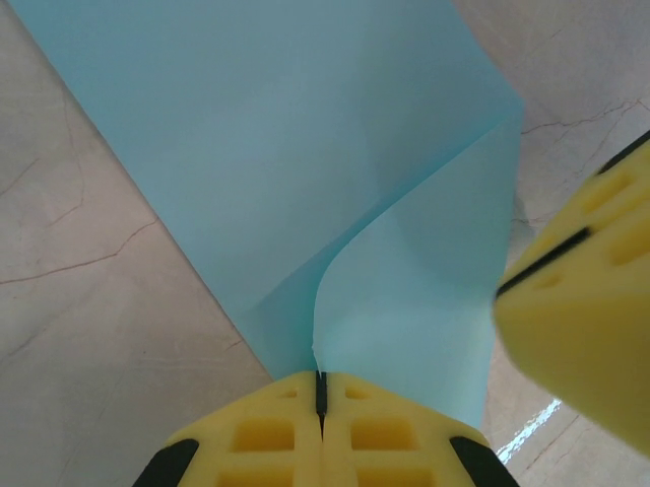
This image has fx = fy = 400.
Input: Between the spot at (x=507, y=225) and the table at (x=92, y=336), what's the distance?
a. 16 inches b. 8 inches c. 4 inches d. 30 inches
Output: c
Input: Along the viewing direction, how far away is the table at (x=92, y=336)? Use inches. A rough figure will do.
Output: 3 inches.
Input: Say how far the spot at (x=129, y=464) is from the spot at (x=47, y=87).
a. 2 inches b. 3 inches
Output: b
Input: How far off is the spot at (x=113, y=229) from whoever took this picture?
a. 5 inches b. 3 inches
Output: b
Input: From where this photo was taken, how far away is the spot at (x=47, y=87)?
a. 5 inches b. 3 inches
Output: b
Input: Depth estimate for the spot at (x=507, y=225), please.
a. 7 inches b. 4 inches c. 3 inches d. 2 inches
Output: b
